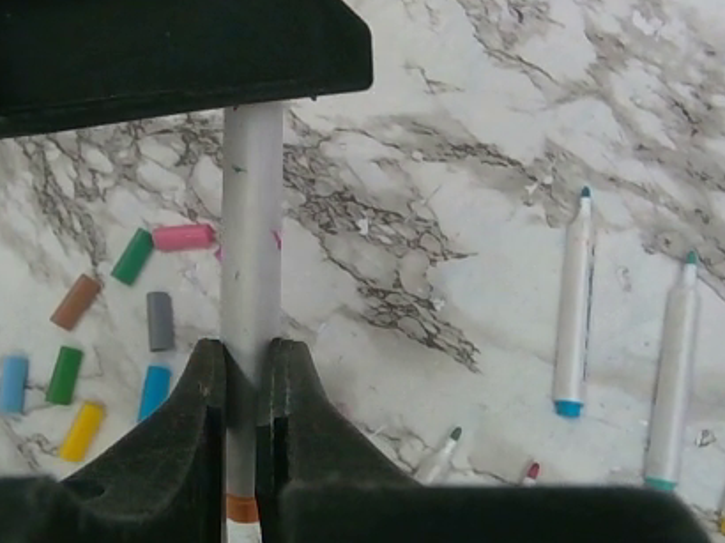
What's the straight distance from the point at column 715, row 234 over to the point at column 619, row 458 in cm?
11.6cm
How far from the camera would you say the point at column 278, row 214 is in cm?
14.6cm
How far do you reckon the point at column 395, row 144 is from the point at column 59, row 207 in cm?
19.3cm
